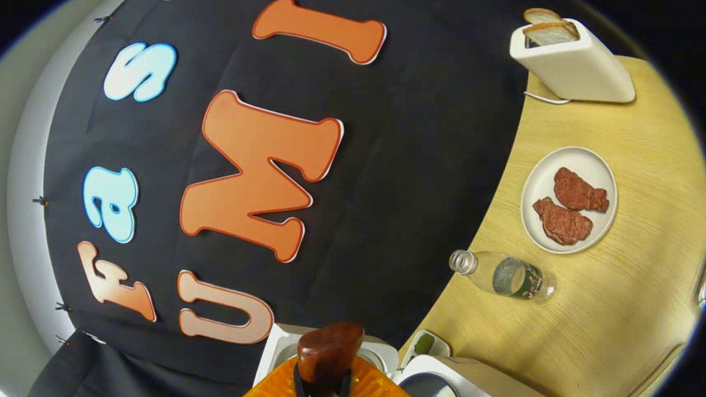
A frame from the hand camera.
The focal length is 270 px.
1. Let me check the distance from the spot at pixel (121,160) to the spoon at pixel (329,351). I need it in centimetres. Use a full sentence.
The real-world distance between the spot at pixel (121,160) and the spoon at pixel (329,351) is approximately 69.8 cm.
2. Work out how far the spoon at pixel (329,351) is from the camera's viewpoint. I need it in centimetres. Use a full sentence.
The camera sees the spoon at pixel (329,351) at a depth of 9.1 cm.
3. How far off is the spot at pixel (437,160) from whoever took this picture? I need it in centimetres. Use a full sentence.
Seen from the camera, the spot at pixel (437,160) lies at a depth of 57.5 cm.
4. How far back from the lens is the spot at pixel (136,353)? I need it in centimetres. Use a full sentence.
The picture puts the spot at pixel (136,353) at a depth of 59.8 cm.
